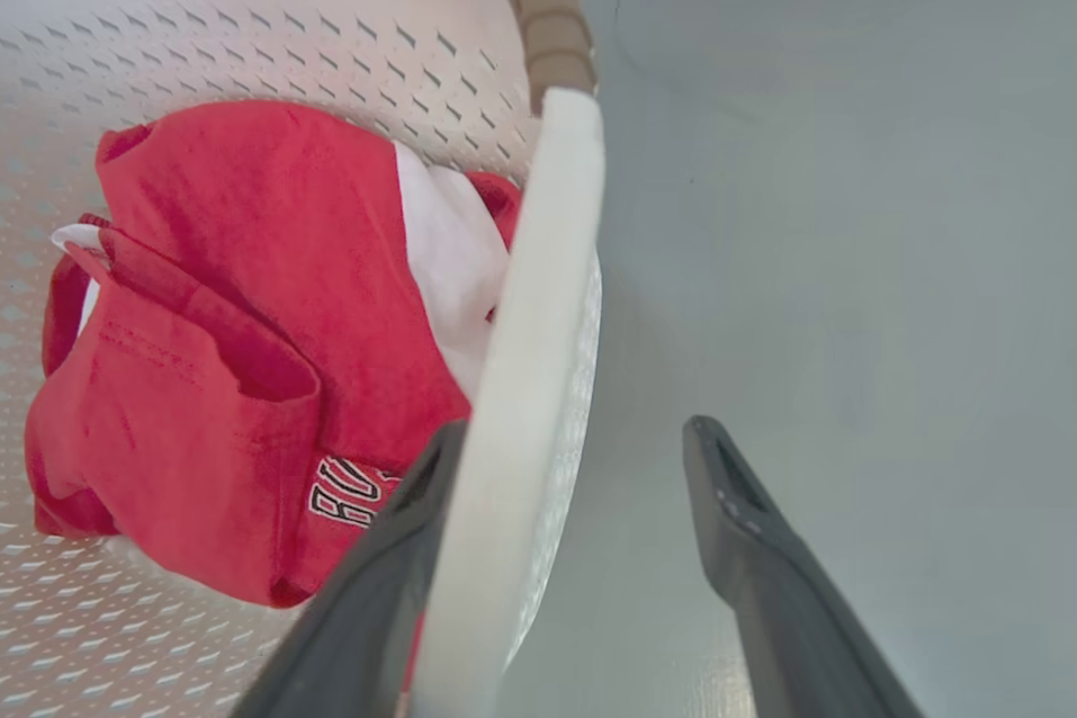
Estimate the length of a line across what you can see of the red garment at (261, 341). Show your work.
True span ~ 16.0 cm
Edges: (184, 572), (336, 119)
Span in the image = sqrt((336 - 184)**2 + (572 - 119)**2) = 478 px
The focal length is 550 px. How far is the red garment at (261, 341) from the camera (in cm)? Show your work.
Depth = focal length * true span / span in the image = 550 * 16.0 / 478 = 18.4 cm
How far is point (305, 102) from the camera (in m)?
0.180
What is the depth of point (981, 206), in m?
0.209
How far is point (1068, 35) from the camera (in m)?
0.205
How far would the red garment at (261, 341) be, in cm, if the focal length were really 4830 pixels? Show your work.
Depth = focal length * true span / span in the image = 4830 * 16.0 / 478 = 161.7 cm
